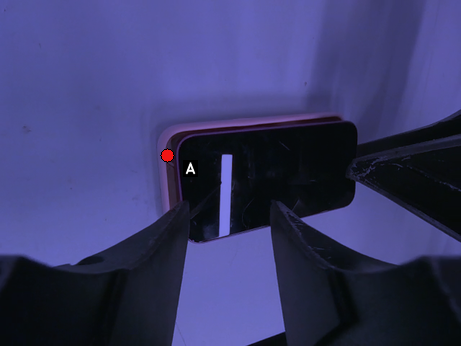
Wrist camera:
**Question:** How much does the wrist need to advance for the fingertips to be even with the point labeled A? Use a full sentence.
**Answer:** Along where the gripper points, the separation between its tips and the point labeled A is 3.1 cm.

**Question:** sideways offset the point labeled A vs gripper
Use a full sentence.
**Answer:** Seen from the wrist camera, the point labeled A is offset from the fingertips by 3.6 cm left.

